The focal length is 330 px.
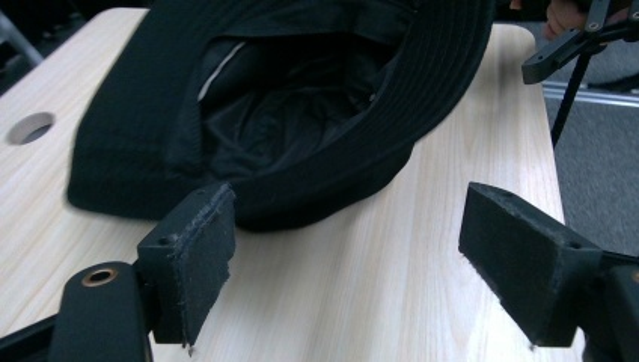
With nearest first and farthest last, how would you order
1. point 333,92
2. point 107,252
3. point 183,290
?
point 183,290
point 107,252
point 333,92

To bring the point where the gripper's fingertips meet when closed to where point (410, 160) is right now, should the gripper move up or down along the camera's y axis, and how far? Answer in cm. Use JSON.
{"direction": "up", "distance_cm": 2.5}

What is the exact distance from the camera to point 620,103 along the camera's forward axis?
3.742ft

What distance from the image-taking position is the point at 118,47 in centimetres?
43.5

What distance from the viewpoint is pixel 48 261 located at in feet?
0.845

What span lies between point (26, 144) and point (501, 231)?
44.1 cm

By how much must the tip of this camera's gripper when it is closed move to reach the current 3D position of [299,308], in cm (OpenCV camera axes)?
(-2.3, 7.8, 10.6)

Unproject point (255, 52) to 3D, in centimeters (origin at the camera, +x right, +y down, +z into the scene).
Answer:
(-5.8, -11.7, 29.5)

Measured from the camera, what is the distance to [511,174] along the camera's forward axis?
10.40 inches

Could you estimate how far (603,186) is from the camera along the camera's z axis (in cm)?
97.1

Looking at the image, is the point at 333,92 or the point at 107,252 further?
the point at 333,92

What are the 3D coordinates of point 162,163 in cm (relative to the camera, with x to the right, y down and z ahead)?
(-12.7, -1.4, 26.3)

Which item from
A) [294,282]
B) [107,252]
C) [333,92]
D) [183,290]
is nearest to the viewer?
[183,290]

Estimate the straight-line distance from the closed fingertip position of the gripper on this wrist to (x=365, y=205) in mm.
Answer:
149

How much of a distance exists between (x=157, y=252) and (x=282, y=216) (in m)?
0.196

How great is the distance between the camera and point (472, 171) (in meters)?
0.269

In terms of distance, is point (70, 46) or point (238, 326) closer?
point (238, 326)

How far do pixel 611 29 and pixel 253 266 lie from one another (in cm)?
30.0

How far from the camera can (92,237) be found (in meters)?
0.266

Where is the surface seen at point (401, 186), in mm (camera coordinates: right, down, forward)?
(67, 4, 267)

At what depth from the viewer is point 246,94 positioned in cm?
31.7

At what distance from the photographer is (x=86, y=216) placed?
0.280 meters

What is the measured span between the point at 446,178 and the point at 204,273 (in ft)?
0.760

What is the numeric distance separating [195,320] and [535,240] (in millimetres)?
78

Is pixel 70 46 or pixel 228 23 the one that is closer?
pixel 228 23

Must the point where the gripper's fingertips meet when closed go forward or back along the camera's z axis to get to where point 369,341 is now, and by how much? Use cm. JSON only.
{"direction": "forward", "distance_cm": 9.1}
